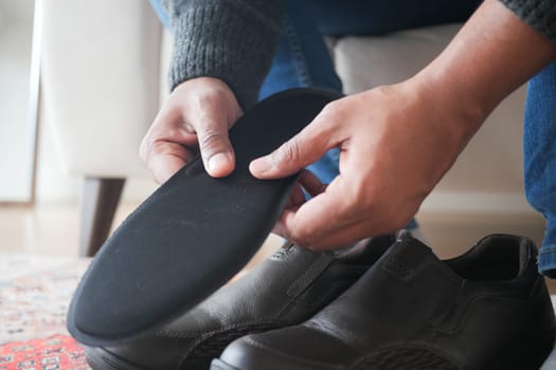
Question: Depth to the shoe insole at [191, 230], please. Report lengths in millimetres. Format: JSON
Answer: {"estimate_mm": 693}

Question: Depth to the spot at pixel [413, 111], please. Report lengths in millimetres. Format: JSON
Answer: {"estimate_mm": 695}

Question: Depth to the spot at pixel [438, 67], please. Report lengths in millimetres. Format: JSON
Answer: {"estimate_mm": 703}

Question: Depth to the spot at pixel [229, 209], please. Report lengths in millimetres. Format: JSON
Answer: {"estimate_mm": 712}

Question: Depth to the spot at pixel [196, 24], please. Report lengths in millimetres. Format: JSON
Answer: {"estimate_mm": 926}

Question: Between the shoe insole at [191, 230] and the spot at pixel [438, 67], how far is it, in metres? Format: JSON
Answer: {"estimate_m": 0.216}

